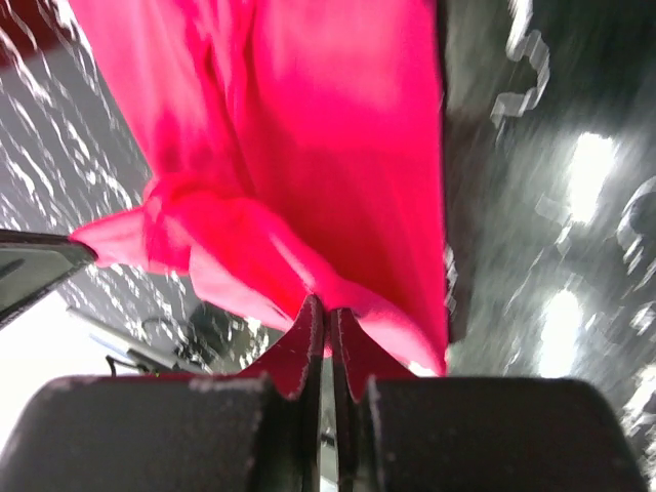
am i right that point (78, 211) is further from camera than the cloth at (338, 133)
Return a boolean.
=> true
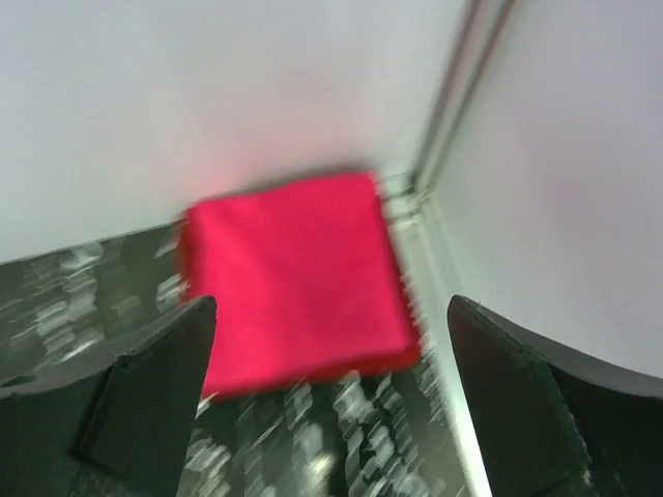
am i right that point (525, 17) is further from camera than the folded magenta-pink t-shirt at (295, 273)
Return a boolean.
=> false
